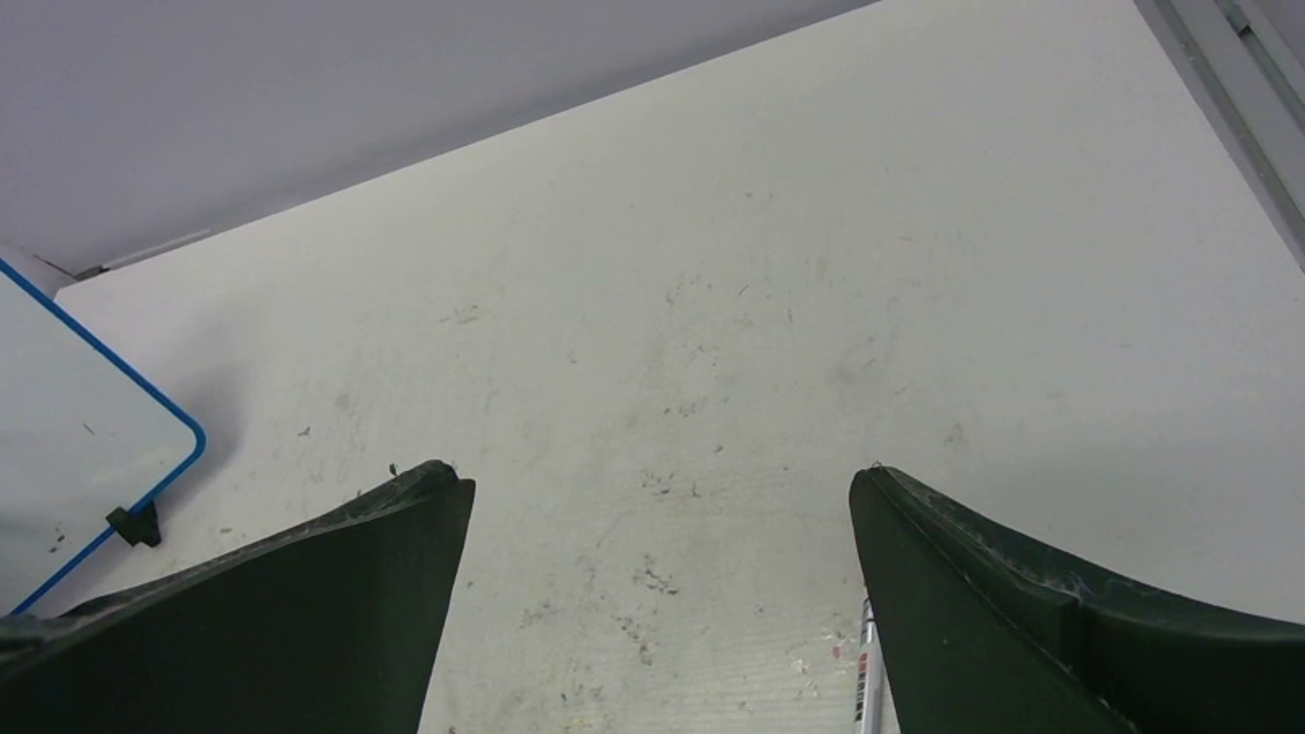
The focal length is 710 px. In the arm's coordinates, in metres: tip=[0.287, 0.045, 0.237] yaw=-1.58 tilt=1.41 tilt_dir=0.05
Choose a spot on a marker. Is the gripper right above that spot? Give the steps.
Marker: pixel (865, 694)
Where the gripper would land: (842, 656)
Offset right in the picture ~ 0.009 m
Offset up in the picture ~ -0.018 m
Picture right, in the arm's axes = (cos(yaw), sin(yaw)) = (cos(-1.58), sin(-1.58)) = (-0.009, -1.000)
Picture up, in the arm's axes = (-sin(yaw), cos(yaw)) = (1.000, -0.009)
Move = offset right * picture right + offset up * picture up = 0.009 * (-0.009, -1.000) + (-0.018) * (1.000, -0.009) = (-0.018, -0.009) m
Goal = tip + move = (0.287, 0.045) + (-0.018, -0.009) = (0.269, 0.036) m
Distance to move = sqrt((-0.018)**2 + (-0.009)**2) = 0.02012 m
Lined up (within 0.02 m)? 0.02012 >= 0.02, so no
